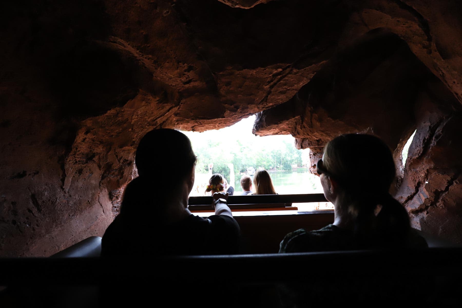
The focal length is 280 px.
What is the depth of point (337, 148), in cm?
96.6
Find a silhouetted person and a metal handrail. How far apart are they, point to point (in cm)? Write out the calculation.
Silhouetted person: pixel (357, 200), depth ≈ 91.9 cm
Metal handrail: pixel (258, 200), depth ≈ 194.2 cm
Gap across the image ≈ 28.1 cm
Depth gap = 194.2 − 91.9 = 102.3 cm
Total distance = √(gap across the image² + depth gap²) = √(28.1² + 102.3²) = 106.1 cm
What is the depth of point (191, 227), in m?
0.909
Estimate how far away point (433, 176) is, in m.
2.072
